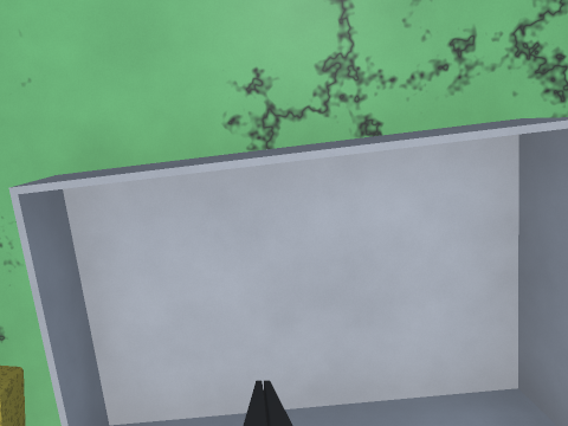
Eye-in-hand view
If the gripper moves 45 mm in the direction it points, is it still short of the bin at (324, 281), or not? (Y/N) Y
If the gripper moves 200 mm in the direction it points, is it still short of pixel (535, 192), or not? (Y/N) N
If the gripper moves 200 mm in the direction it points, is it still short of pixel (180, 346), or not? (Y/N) N
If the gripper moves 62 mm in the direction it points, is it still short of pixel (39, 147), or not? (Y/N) Y
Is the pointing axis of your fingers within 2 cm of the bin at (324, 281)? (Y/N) N
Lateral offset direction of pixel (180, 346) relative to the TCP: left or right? Left, that's it.
